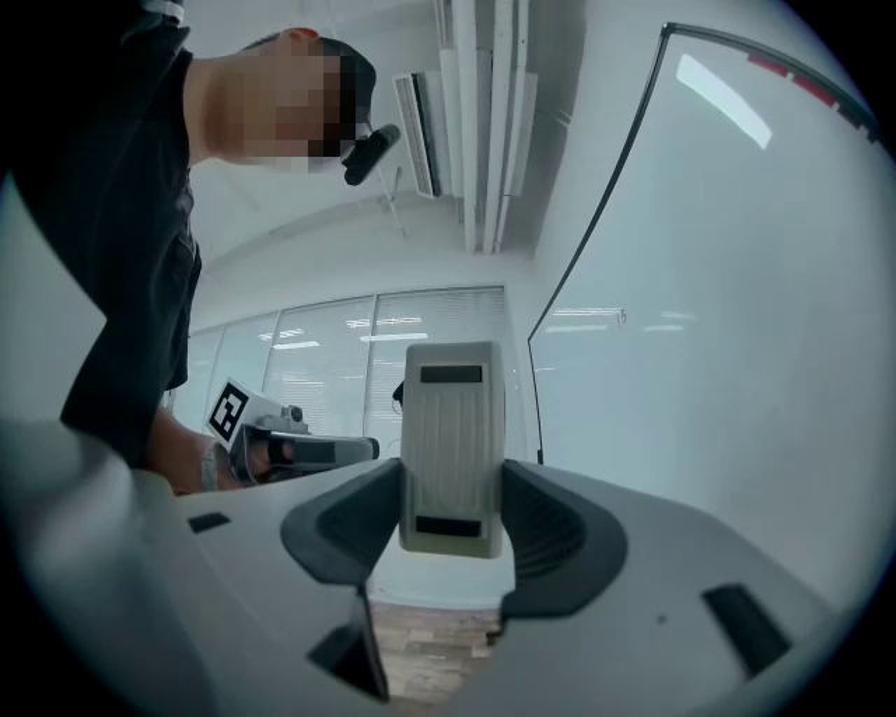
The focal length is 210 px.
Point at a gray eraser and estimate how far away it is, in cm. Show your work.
Pixel: (452, 434)
Opposite edges: (400, 448), (503, 449)
Apparent span = sqrt((503 - 400)^2 + (449 - 448)^2) = 103 px
Physical span: about 4.8 cm
Depth = focal length * physical span / apparent span = 210 * 4.8 / 103 = 9.8 cm
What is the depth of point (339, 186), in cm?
182.8
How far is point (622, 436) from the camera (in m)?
0.382
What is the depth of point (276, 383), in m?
1.655
